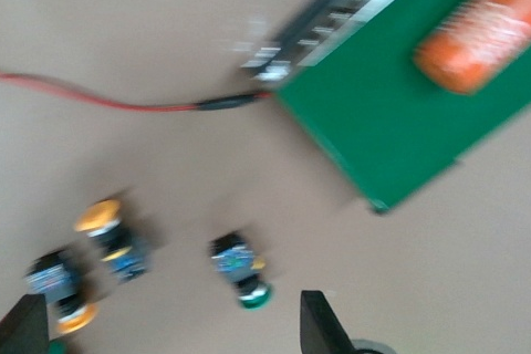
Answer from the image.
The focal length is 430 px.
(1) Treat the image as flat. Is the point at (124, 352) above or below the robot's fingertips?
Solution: below
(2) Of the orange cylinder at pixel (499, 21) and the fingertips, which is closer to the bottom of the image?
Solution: the fingertips
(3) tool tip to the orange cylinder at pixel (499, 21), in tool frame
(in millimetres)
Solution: 217 to the right, then 133 up, then 146 forward
